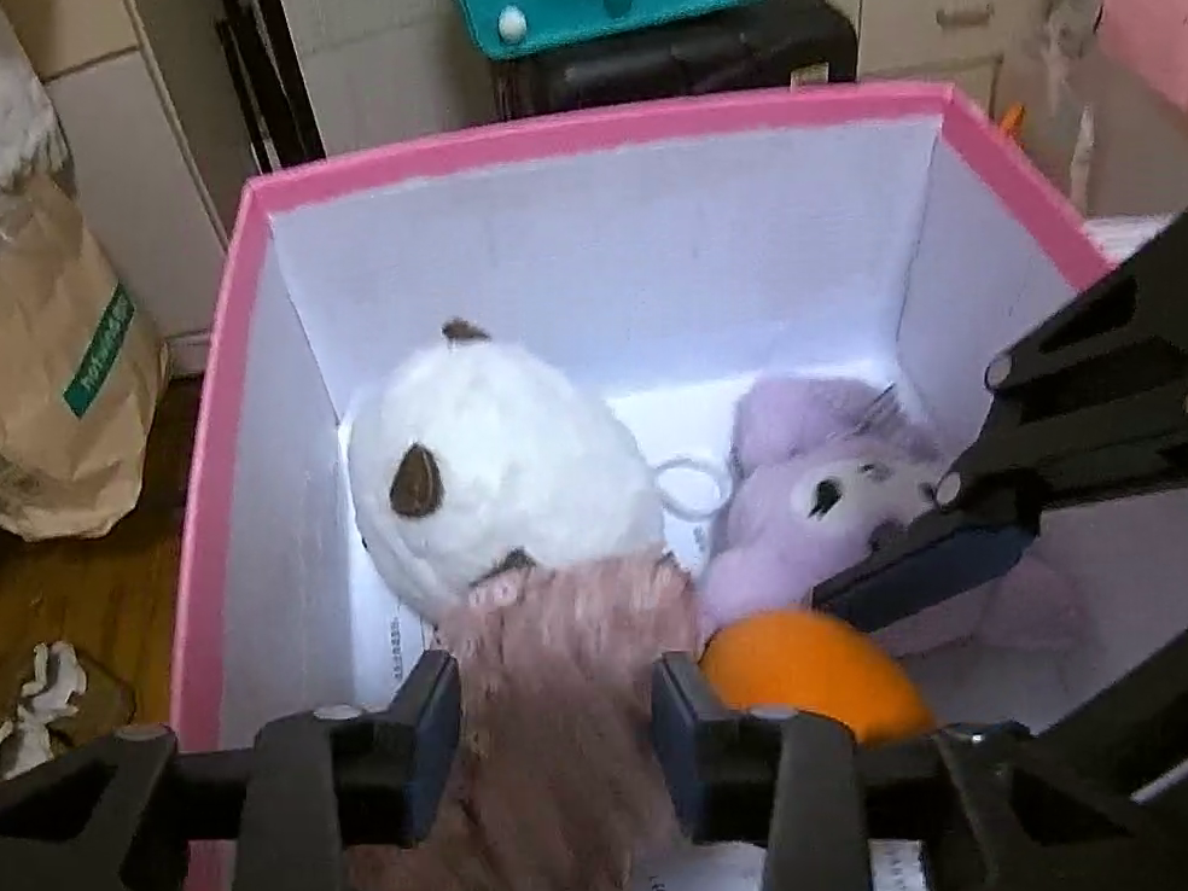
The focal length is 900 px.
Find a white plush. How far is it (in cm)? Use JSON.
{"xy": [500, 477], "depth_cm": 21.1}
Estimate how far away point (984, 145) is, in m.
0.219
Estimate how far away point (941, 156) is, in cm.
23.9
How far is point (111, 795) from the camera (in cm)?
8.1
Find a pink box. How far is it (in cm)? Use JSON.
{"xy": [598, 134], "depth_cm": 23.3}
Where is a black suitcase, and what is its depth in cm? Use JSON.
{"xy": [692, 48], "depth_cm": 77.2}
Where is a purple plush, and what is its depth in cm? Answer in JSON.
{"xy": [826, 490], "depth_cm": 23.3}
